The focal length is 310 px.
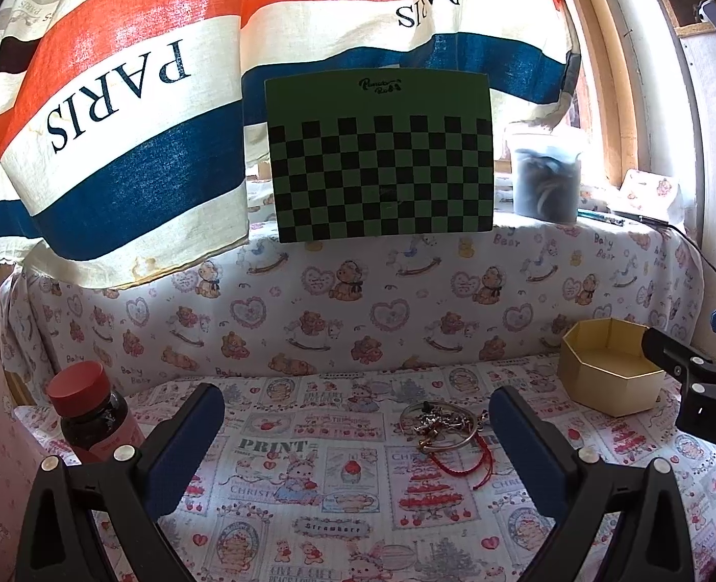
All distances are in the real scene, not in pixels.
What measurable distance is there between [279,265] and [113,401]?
6.97 inches

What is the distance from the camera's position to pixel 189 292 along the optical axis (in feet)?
0.904

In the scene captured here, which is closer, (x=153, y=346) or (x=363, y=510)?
(x=363, y=510)

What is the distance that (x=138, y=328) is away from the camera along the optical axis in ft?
0.911

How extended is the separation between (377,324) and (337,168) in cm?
14.4

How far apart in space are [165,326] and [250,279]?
0.387 ft

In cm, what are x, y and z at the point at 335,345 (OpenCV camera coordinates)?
(-2.2, 5.2, 29.5)

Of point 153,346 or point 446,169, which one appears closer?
point 446,169

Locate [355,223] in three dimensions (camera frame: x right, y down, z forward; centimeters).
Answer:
(-0.1, -5.1, 23.5)

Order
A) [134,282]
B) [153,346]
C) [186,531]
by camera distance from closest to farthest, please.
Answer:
[186,531]
[134,282]
[153,346]

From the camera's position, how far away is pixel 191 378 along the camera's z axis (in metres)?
0.305

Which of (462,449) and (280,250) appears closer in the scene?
(462,449)

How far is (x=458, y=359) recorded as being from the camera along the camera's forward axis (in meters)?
0.308

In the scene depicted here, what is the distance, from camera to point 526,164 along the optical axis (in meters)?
0.272

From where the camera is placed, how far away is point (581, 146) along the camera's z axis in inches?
9.39

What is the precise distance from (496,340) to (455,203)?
152 millimetres

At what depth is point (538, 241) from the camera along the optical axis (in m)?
0.262

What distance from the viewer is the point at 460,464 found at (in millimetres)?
187

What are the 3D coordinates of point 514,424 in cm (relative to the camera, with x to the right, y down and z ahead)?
(5.0, 4.2, 8.4)

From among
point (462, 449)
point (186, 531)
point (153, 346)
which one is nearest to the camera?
point (186, 531)

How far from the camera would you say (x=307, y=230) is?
237 millimetres

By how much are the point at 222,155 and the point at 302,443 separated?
0.730 feet

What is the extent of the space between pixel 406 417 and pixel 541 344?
179 millimetres
